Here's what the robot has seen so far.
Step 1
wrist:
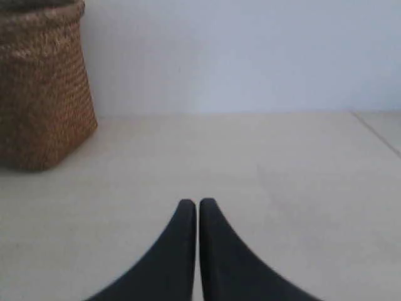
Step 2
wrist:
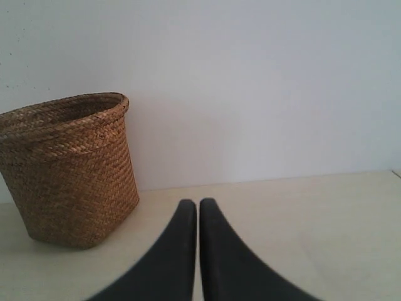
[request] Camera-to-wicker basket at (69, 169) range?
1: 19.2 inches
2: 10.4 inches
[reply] 1
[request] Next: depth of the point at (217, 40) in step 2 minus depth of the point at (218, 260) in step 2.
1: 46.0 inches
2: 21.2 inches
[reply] 2
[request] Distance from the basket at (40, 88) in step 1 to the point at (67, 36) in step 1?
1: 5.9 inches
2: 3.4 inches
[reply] 2
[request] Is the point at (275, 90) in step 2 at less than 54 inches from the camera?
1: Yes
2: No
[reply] 1
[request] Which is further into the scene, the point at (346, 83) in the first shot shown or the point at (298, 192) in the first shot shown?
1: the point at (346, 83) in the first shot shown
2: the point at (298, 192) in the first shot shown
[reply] 1
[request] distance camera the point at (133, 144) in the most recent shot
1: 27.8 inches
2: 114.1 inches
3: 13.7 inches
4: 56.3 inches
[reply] 1
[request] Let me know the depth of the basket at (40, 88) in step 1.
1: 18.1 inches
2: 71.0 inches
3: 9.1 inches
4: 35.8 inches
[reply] 1
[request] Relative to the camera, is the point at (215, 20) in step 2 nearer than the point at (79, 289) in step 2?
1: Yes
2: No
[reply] 2
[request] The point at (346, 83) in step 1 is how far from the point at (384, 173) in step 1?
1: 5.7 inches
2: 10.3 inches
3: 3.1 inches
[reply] 2
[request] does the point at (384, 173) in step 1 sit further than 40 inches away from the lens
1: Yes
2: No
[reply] 2
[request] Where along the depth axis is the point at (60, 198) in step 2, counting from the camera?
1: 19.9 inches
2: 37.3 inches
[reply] 1
